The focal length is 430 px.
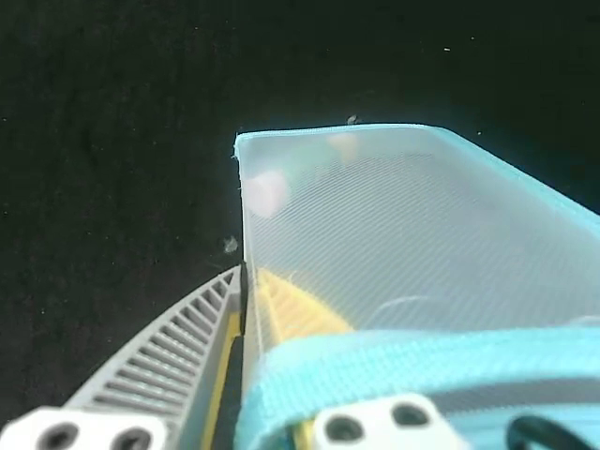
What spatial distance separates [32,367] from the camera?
0.261 m

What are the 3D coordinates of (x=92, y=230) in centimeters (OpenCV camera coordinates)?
(-12.2, 0.6, 26.5)

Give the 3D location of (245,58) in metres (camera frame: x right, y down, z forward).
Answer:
(-0.029, -0.105, 0.278)

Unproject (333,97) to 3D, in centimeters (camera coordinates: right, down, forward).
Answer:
(2.9, -8.0, 27.9)

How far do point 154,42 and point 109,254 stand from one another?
138 mm

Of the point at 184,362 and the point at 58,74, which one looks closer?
the point at 184,362

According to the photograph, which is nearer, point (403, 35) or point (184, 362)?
point (184, 362)

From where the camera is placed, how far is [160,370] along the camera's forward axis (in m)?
0.092

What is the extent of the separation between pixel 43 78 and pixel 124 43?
56 millimetres

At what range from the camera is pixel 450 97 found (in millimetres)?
281

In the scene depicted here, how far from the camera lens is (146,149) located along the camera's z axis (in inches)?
10.59

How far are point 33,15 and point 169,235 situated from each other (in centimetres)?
17.0

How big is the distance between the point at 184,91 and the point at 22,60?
0.350ft

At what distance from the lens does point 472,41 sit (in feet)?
0.925

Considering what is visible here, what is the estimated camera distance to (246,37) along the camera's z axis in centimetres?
27.8

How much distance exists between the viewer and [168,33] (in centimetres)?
27.7

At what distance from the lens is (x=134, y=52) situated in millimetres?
275

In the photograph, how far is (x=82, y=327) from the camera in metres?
0.262

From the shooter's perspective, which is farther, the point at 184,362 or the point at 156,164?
the point at 156,164

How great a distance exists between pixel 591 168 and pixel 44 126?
35.1cm

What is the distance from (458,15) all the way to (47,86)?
0.887 ft
